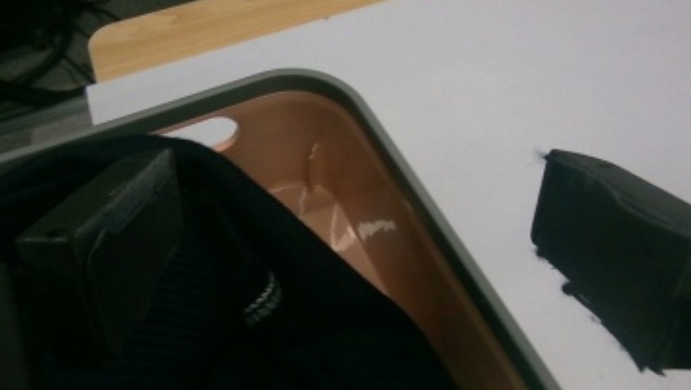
**Question:** Give an estimate of the distance between pixel x=678, y=385 and pixel x=320, y=190. Report lengths in millimeters.
**Answer:** 217

**Question:** Determine whether pixel x=234, y=94 is located at a distance greater than 90 mm from the camera.
**Answer:** yes

**Question:** How far away from the viewer does pixel x=320, y=190 sit (millimeters)?
**Answer:** 261

**Question:** Can you tell how far pixel x=270, y=203 is from the camera (millimeters)?
**Answer:** 168

**Question:** Depth reading at pixel x=270, y=245 (millimeters)?
**Answer:** 165

